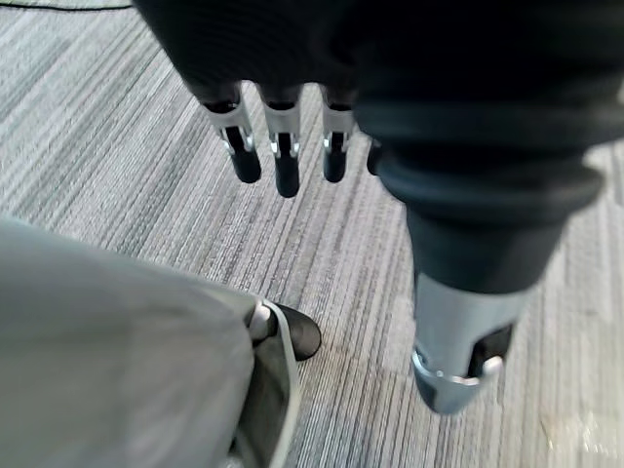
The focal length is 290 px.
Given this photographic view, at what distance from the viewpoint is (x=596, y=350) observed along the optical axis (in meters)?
0.51

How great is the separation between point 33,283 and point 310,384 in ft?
1.23

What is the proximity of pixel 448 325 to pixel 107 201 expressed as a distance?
49.0 centimetres

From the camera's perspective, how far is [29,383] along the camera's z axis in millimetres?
89

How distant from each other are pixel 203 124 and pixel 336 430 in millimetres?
493

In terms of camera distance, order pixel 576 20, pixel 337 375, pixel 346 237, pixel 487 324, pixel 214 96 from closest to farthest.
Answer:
pixel 576 20, pixel 487 324, pixel 214 96, pixel 337 375, pixel 346 237

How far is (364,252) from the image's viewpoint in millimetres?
469

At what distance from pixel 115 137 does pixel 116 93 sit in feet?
0.27

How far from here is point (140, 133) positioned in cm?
45.7

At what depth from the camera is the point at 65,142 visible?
1.409 feet

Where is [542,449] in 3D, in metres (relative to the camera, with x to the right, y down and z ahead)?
(0.322, 0.303, 0.436)

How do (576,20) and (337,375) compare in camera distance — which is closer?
(576,20)

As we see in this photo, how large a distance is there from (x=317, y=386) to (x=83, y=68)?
1.974 feet

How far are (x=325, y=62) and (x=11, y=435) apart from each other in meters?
0.13

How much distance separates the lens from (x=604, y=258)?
58.0 cm

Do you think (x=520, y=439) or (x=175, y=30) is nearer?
(x=175, y=30)

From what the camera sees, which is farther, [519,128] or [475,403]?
[475,403]

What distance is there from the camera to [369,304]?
44.4 cm

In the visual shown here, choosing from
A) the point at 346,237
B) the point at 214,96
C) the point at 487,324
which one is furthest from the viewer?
the point at 346,237

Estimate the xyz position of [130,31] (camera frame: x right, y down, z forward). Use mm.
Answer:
(-331, -363, 508)

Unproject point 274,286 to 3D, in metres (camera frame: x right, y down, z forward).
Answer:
(-0.068, 0.061, 0.422)

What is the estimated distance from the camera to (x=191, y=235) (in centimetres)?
42.2

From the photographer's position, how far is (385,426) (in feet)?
1.31
